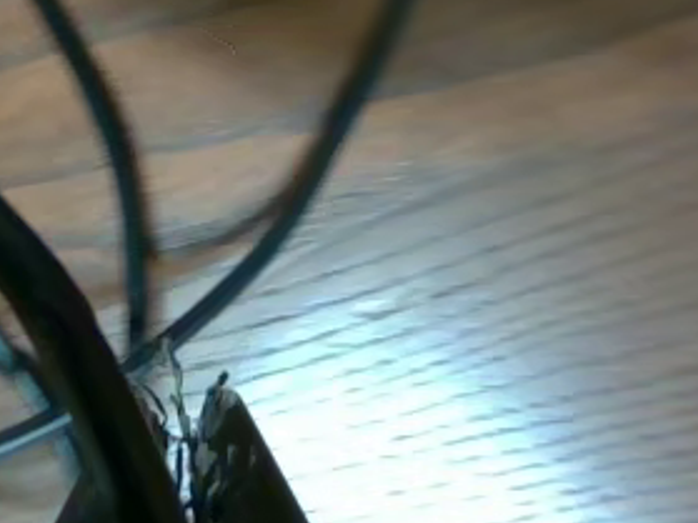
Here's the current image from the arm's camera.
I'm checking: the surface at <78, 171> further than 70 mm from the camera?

Yes

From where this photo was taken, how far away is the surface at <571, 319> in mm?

Around 166 mm.

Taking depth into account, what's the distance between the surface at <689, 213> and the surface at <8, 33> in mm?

I'd say 133 mm.

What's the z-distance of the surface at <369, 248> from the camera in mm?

164 mm.

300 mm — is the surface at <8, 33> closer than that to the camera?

Yes

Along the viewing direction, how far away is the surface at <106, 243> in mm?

It's 165 mm away.

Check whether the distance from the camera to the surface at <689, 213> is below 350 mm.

Yes

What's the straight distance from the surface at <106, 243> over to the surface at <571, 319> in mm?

Somewhere around 92 mm.

